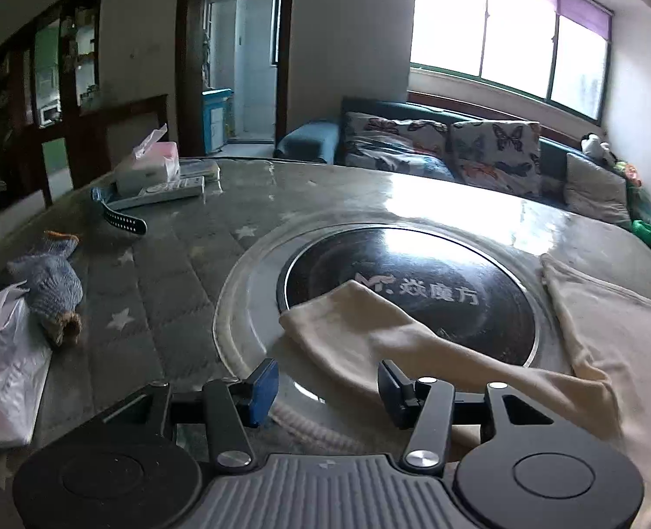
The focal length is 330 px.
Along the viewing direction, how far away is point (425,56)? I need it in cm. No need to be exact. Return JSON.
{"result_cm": 232}
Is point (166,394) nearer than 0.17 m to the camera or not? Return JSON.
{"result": true}
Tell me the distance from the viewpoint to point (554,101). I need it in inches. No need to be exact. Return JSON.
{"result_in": 88}
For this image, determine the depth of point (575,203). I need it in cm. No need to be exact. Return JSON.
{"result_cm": 169}
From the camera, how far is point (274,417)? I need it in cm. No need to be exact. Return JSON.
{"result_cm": 17}
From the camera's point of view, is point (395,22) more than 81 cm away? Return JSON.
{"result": true}
